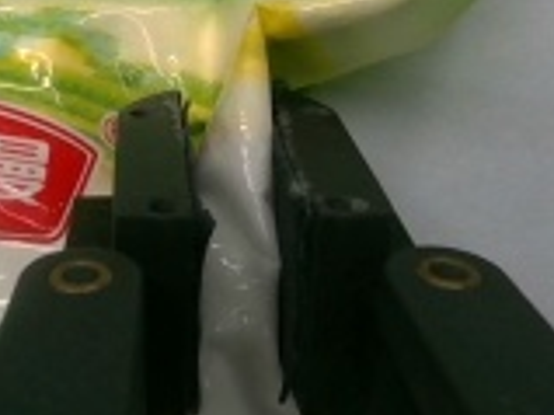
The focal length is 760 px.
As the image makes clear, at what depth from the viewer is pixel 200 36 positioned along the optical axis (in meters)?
0.106

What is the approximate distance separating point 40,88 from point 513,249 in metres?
0.071

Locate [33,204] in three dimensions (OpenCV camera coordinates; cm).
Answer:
(-3.3, 0.0, 9.9)

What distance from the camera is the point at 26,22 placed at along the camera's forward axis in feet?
0.369

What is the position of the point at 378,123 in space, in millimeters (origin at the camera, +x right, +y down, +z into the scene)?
(14, -12, 107)

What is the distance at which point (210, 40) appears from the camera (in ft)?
0.344

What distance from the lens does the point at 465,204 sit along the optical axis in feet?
0.370

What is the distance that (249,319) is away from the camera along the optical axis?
8.8 centimetres

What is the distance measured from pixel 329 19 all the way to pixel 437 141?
2.8 cm

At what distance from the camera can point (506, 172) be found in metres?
0.113

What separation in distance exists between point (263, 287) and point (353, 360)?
0.014 metres

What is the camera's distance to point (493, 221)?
112 mm

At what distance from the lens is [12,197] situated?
0.099 m

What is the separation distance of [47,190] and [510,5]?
0.240 feet

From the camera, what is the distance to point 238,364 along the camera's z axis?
8.8cm

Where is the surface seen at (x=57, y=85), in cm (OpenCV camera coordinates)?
(-3.2, -1.8, 10.6)
